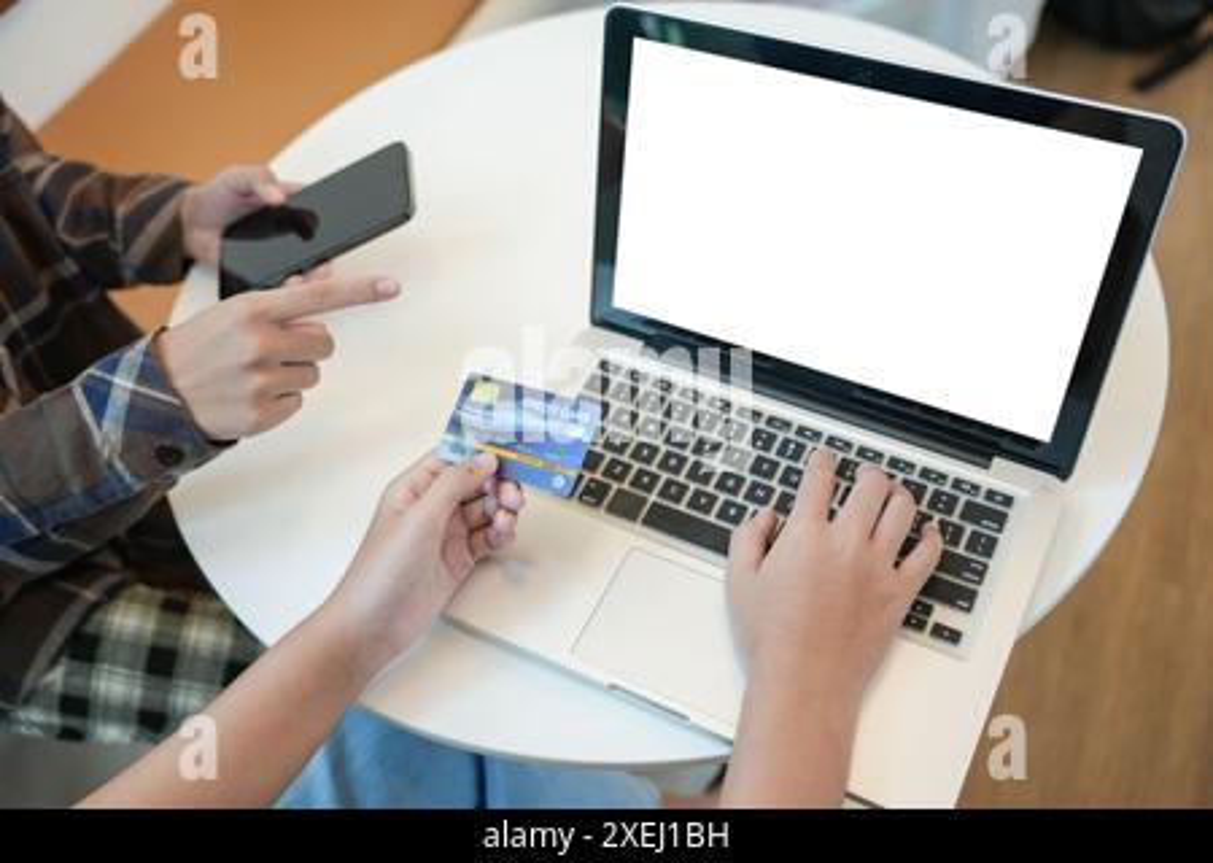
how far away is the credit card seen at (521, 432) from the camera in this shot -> Approx. 98.5 centimeters.
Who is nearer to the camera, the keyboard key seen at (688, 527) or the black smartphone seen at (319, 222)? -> The keyboard key.
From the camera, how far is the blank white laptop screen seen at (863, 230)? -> Approx. 96.1 centimeters.
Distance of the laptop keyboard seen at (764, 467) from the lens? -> Approx. 100.3 centimeters.
